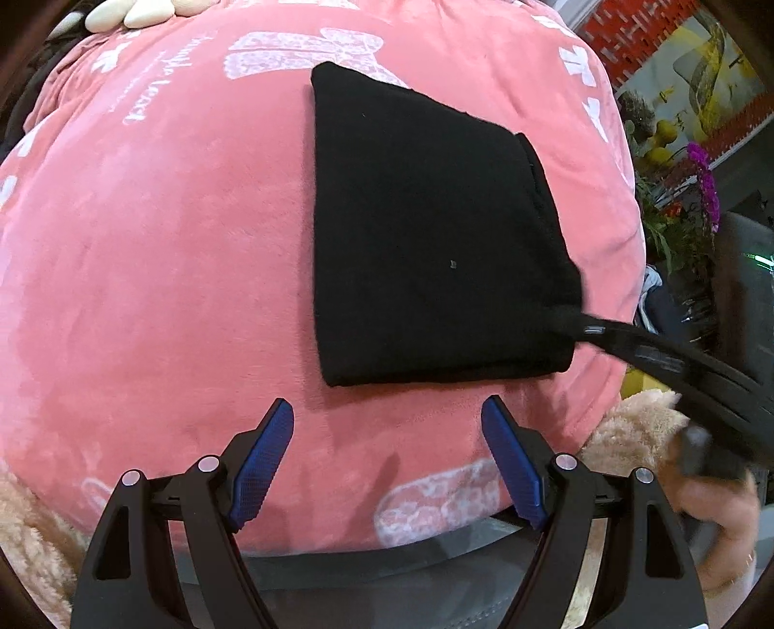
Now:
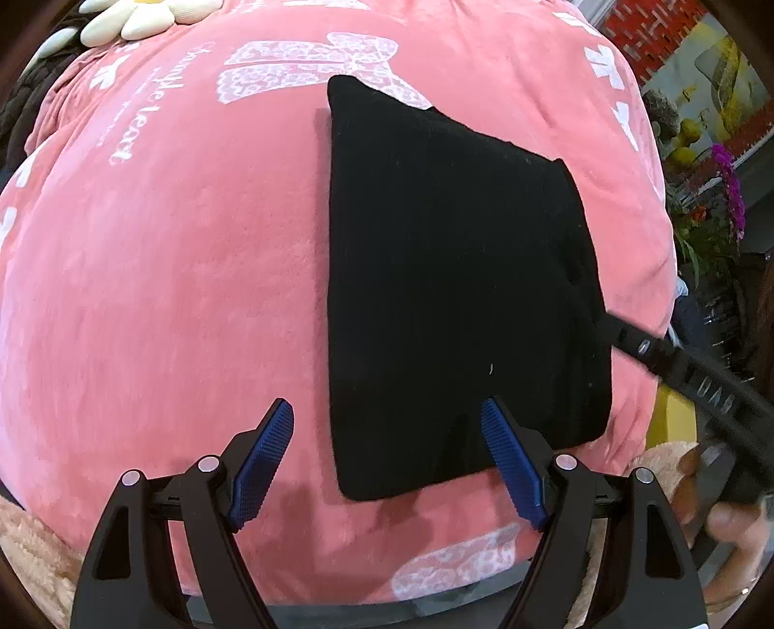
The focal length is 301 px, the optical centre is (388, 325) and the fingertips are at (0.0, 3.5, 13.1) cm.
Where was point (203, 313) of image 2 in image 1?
[206, 233]
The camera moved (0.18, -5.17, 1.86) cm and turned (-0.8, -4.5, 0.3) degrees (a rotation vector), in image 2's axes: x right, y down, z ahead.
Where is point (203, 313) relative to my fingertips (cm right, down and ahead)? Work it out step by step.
In image 1: (206, 233)
Lens distortion: too large to triangulate
Estimated depth ≈ 14.4 cm
Right of the camera ≈ -10.2 cm
Down from the camera ≈ -0.6 cm
Offset = (right, down, depth) - fingertips = (-10.2, -0.6, 14.4) - (0.0, 3.5, 13.1) = (-10.2, -4.1, 1.3) cm
Is that point where the fingertips would close? no
